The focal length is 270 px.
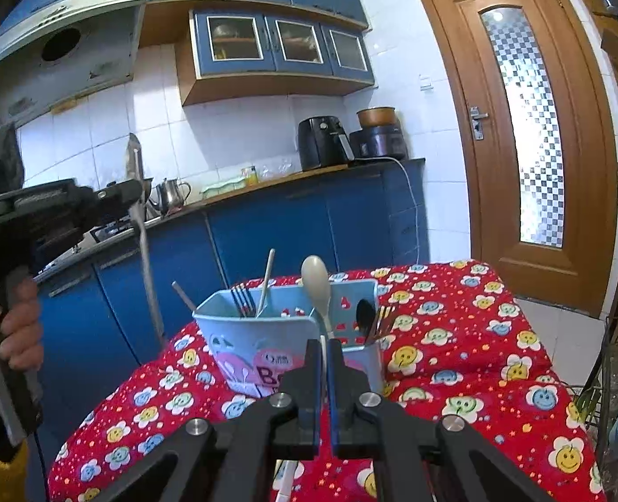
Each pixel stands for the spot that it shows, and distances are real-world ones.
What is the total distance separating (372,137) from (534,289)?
1.217 m

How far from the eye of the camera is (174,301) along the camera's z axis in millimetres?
744

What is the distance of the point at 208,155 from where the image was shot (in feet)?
4.048

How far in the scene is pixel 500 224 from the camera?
1178 mm

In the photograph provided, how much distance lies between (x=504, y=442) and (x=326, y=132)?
4.391ft

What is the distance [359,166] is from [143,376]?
1.075 meters

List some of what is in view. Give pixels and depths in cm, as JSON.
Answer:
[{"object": "white spoon", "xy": [317, 281], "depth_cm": 26.5}, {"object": "light blue utensil holder", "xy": [254, 343], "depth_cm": 24.2}, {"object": "fork", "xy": [243, 301], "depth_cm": 30.7}, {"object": "wooden door", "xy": [528, 139], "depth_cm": 90.9}, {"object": "red cloth", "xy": [475, 369], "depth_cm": 23.9}]

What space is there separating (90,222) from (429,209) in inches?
64.65

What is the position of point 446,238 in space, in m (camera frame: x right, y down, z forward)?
(0.822, -0.091, 1.492)

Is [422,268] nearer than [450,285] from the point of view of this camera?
No

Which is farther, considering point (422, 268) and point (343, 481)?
point (422, 268)

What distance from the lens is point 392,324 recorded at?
33.3cm

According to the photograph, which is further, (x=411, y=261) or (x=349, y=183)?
(x=411, y=261)

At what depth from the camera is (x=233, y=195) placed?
798 millimetres

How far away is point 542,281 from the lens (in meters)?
1.024

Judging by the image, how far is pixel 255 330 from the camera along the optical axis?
0.235 metres

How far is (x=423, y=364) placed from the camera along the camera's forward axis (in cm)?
26.5

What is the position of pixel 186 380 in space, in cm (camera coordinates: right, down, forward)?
(-17.5, 17.5, 32.0)
